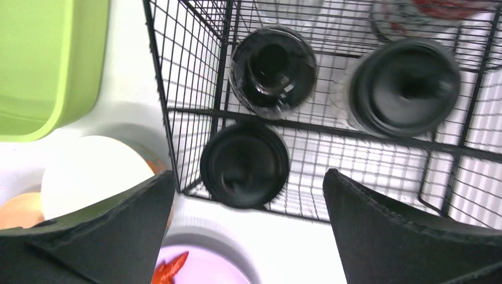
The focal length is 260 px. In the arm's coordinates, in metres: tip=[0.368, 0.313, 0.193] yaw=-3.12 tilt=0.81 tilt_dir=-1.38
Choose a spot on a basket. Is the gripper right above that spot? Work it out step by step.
Basket: at (436, 171)
Spot straight below the gripper: (254, 168)
Error right in the picture ≈ 0.185 m
Error up in the picture ≈ -0.025 m
Picture right, in the arm's axes = (cos(yaw), sin(yaw)) = (cos(-3.12), sin(-3.12)) = (-1.000, -0.022)
Picture up, in the arm's axes = (-sin(yaw), cos(yaw)) = (0.022, -1.000)
Move = error right × picture right + error up × picture up = 0.185 × (-1.000, -0.022) + (-0.025) × (0.022, -1.000) = (-0.186, 0.021) m
Target = tip + move = (0.368, 0.313) + (-0.186, 0.021) = (0.182, 0.334) m
Length of the move = √((-0.186)² + 0.021²) = 0.187 m
Lined up (within 0.02 m)? 0.187 ≥ 0.02, so no
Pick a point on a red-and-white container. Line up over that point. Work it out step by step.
Red-and-white container: at (403, 18)
Spot straight below the gripper: (254, 168)
Error right in the picture ≈ 0.101 m
Error up in the picture ≈ 0.106 m
Picture right, in the arm's axes = (cos(yaw), sin(yaw)) = (cos(-3.12), sin(-3.12)) = (-1.000, -0.022)
Picture up, in the arm's axes = (-sin(yaw), cos(yaw)) = (0.022, -1.000)
Move = error right × picture right + error up × picture up = 0.101 × (-1.000, -0.022) + 0.106 × (0.022, -1.000) = (-0.099, -0.108) m
Target = tip + move = (0.368, 0.313) + (-0.099, -0.108) = (0.269, 0.205) m
Length of the move = √((-0.099)² + (-0.108)²) = 0.147 m
Lined up before moving (within 0.02 m)? 0.147 ≥ 0.02, so no
